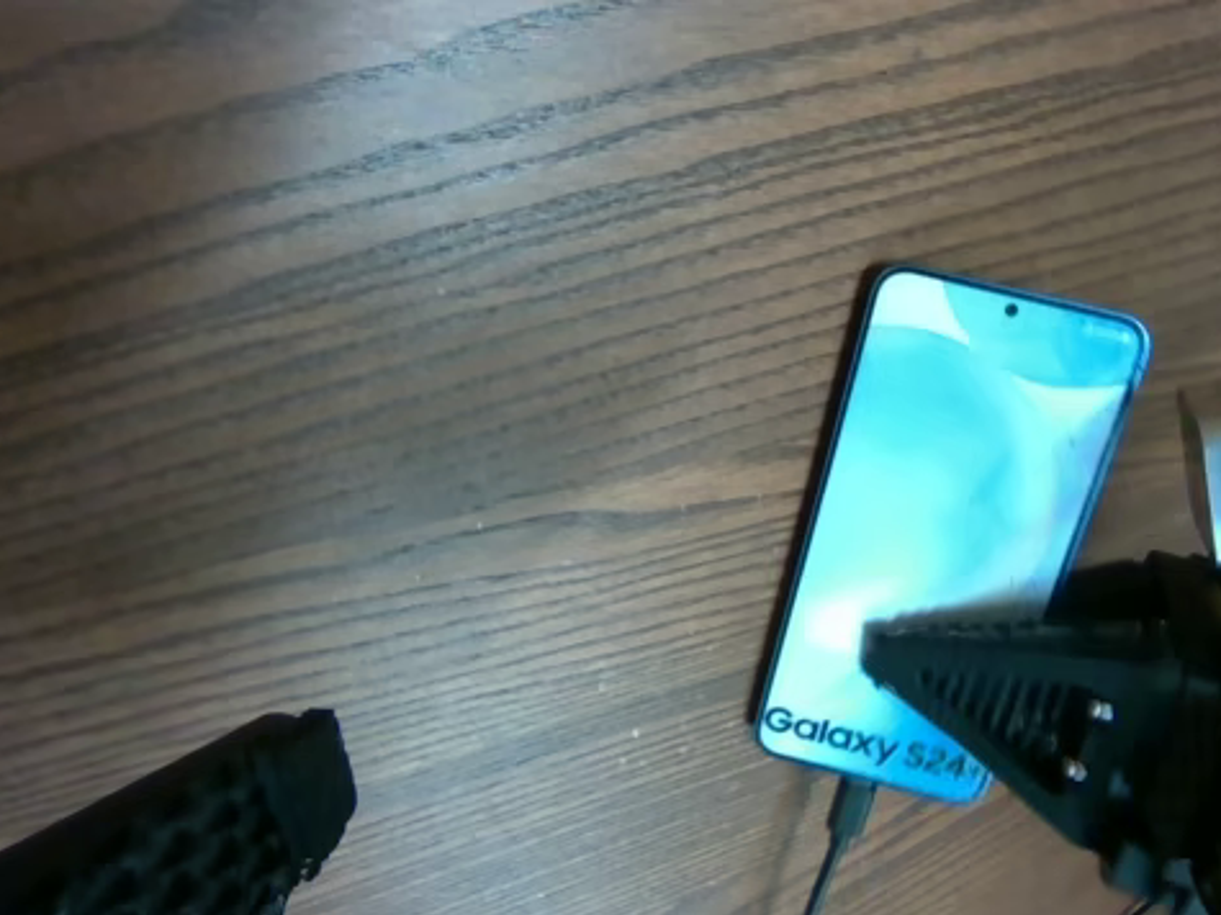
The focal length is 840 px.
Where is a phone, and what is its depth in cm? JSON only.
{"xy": [993, 371], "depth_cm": 23.4}
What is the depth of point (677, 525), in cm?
23.3
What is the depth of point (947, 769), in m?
0.276
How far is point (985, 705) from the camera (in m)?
0.237
